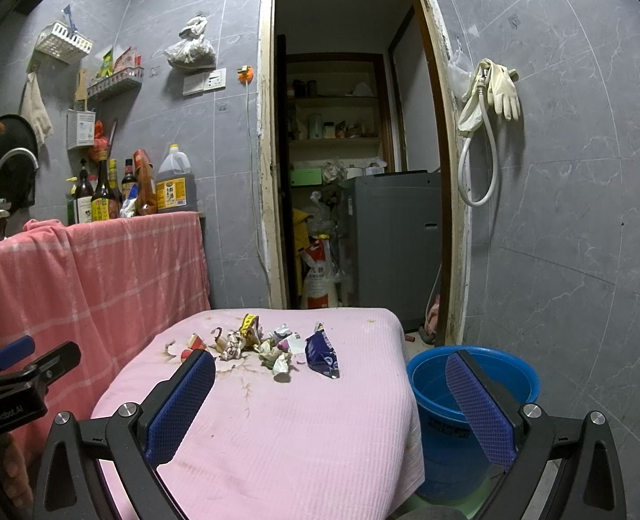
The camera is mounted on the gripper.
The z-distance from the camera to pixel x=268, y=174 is 89.5 cm.
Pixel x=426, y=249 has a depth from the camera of 133.9 cm.
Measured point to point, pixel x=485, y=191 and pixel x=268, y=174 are 79.7 cm apart.
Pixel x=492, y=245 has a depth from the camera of 92.1 cm.
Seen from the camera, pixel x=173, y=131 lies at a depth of 83.2 cm.
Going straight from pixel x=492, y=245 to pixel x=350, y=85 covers 186.8 cm.
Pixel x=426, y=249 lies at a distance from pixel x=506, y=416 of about 137.6 cm.
